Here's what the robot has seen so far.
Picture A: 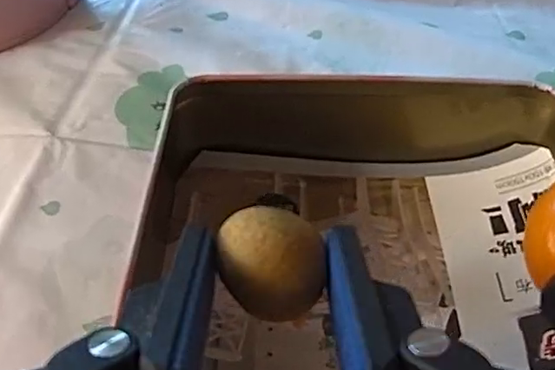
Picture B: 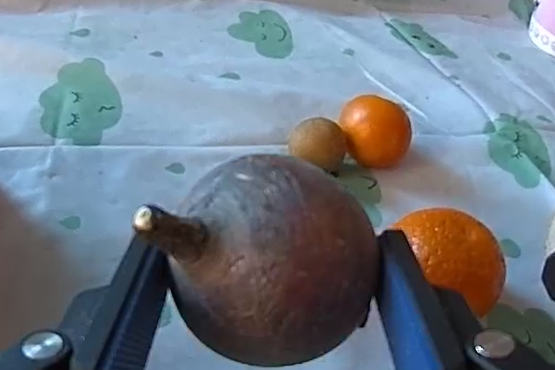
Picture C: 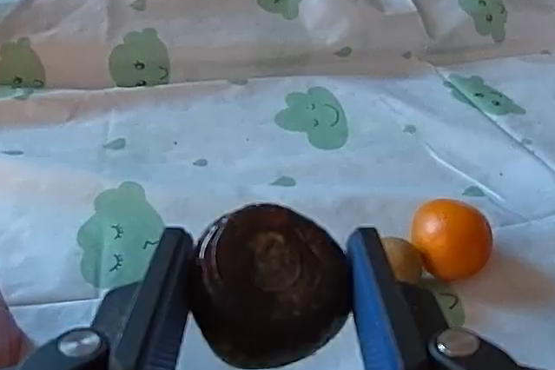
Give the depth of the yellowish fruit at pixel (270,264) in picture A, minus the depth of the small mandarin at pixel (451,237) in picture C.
-9 centimetres
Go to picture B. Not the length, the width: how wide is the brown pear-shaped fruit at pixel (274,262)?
About 4 centimetres
